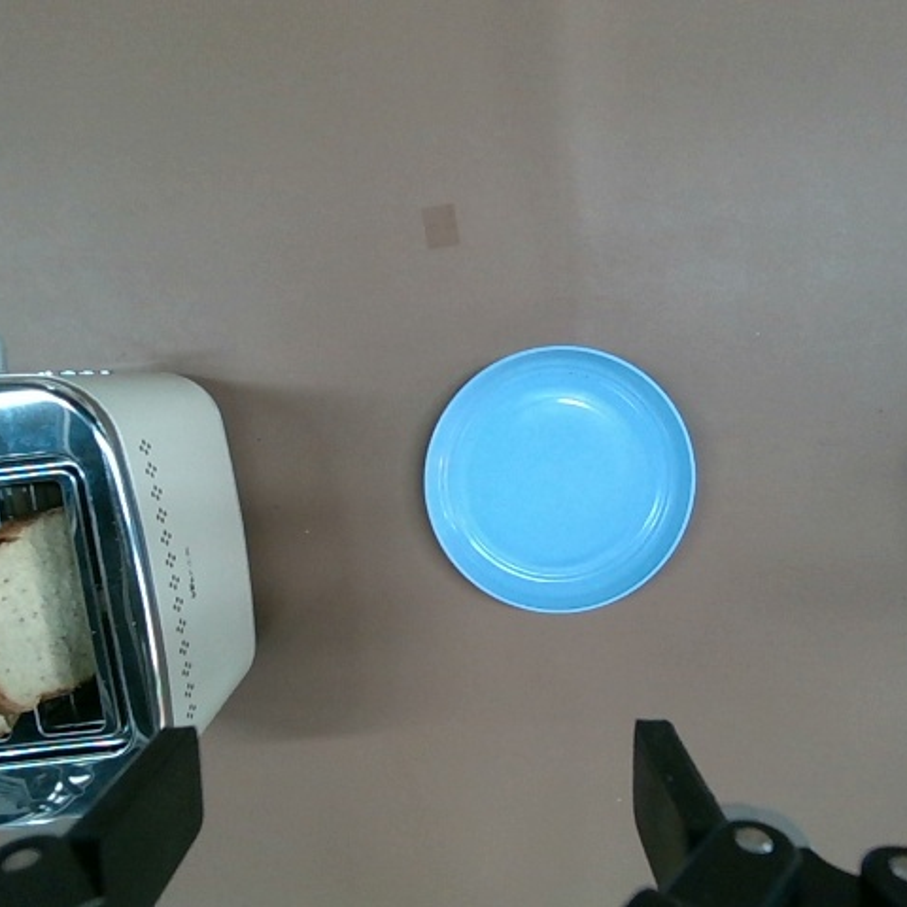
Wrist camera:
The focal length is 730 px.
[request] Which is more near to the fingers, the blue plate at <562, 452> or the bread slice at <19, 622>?
[reply] The bread slice.
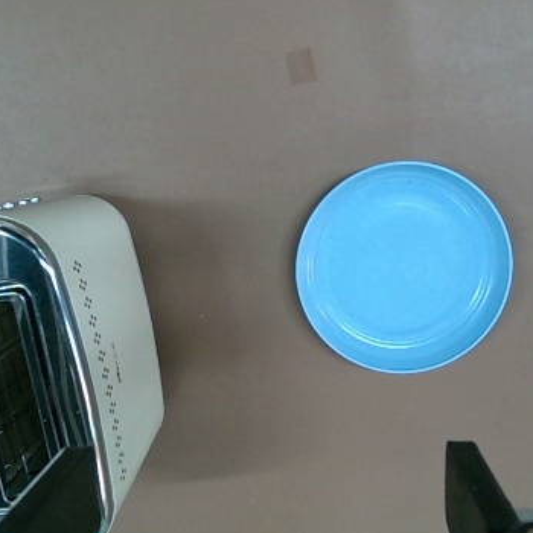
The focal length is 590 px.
[request] Which is more near to the fingers, the toaster at <25, 288> or the blue plate at <404, 253>?
[reply] The toaster.
